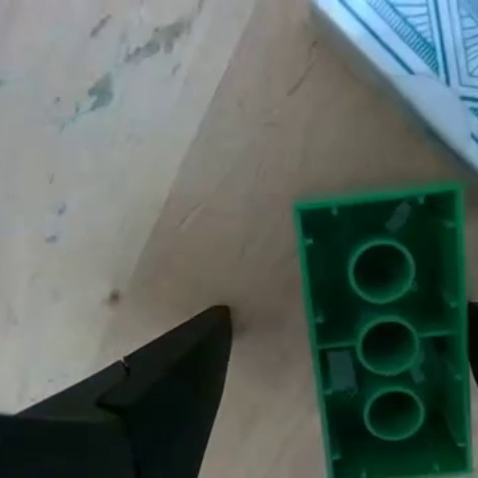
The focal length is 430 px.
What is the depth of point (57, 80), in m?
0.09
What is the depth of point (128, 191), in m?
0.10
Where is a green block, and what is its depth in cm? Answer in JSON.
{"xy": [377, 238], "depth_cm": 8.5}
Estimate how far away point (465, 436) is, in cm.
8.8
